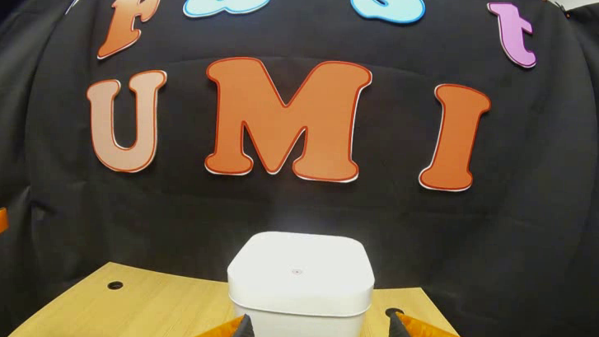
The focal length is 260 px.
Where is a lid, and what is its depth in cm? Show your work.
Location: (297, 274)
Edges: (227, 268), (374, 279)
Span in pixels = sqrt((374 - 227)^2 + (279 - 268)^2) = 147 px
Physical span ≈ 18.0 cm
Depth = focal length * physical span / span in pixels = 260 * 18.0 / 147 = 31.8 cm
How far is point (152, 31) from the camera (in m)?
0.402
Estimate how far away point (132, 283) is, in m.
0.592
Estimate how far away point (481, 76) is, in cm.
45.9
